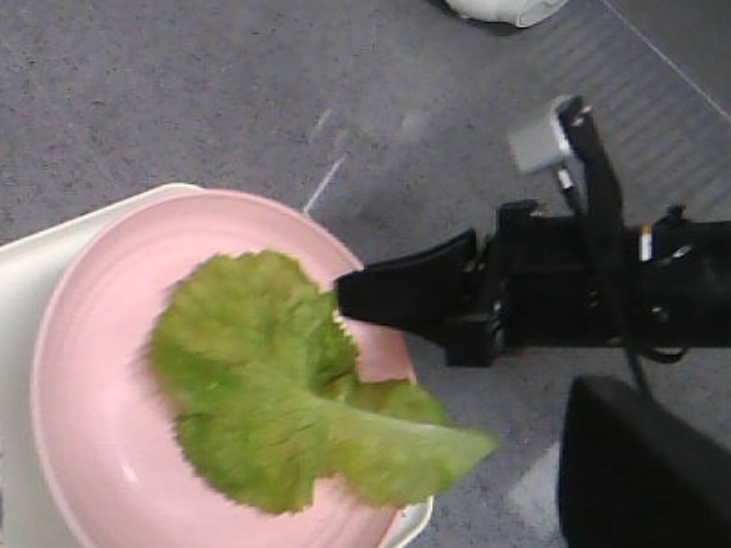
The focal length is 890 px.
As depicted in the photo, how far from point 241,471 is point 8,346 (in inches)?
5.84

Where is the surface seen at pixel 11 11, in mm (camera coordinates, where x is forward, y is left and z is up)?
(609, 252, 188)

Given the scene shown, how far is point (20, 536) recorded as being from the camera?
0.419 meters

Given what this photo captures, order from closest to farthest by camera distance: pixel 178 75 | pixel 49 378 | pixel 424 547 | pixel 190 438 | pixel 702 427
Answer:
1. pixel 49 378
2. pixel 190 438
3. pixel 424 547
4. pixel 178 75
5. pixel 702 427

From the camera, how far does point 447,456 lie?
0.419 m

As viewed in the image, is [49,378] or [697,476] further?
[49,378]

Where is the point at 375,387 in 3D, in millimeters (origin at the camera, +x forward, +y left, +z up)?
(459, -5, -58)

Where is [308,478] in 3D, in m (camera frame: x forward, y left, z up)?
(0.419, 0.027, -0.095)

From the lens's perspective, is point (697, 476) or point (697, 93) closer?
point (697, 476)

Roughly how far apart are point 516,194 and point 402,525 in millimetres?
326

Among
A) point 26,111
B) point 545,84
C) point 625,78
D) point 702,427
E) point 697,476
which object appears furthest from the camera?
point 625,78

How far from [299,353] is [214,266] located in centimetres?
6.0

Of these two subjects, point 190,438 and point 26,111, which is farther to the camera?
point 26,111

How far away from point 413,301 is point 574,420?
0.327 metres

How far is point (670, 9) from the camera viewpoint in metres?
1.064

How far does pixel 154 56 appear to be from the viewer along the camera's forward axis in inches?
25.40

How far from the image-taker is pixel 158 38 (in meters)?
0.659

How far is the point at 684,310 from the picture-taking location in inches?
16.17

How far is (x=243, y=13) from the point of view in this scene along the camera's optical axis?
721 mm

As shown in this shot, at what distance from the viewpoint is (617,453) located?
10.7cm

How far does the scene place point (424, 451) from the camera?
415 mm

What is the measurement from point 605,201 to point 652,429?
12.81 inches

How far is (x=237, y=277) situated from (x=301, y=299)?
0.114 ft
